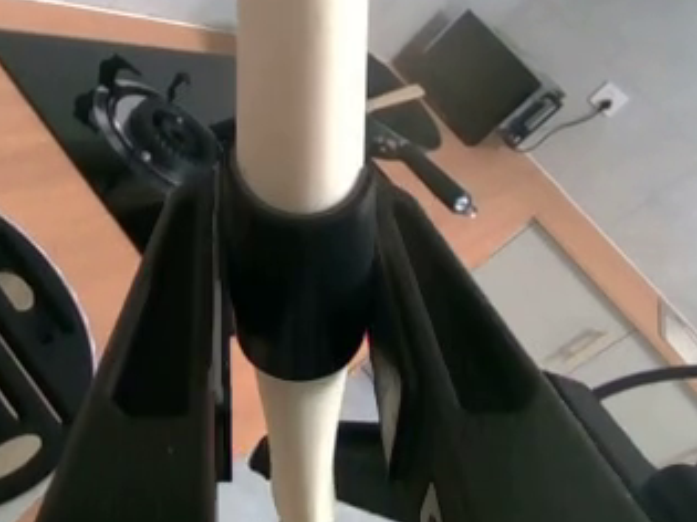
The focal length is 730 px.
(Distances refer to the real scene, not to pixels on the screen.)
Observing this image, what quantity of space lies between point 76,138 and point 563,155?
1.631 m

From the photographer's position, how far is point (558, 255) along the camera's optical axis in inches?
64.86

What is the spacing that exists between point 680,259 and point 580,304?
55.7 centimetres

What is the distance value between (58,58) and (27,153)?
0.660 ft

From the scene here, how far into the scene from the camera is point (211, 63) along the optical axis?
1.125 metres

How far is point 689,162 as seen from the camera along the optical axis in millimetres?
2006

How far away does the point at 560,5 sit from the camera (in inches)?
81.11

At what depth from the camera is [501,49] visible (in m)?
1.647

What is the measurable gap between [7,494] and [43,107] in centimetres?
60.1

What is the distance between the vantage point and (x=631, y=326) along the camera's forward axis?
1619 mm

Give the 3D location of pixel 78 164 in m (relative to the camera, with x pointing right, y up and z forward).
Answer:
(-0.274, 0.097, 0.690)

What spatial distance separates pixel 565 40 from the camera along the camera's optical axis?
2.064 meters

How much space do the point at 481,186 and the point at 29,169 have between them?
3.514ft

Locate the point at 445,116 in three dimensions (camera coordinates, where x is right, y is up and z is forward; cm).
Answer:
(21.6, 33.6, 169.2)

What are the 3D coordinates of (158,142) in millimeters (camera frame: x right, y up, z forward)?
(-217, 134, 785)

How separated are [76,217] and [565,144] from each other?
1698mm

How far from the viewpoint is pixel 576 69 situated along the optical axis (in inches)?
81.14

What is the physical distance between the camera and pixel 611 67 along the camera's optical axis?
2038mm
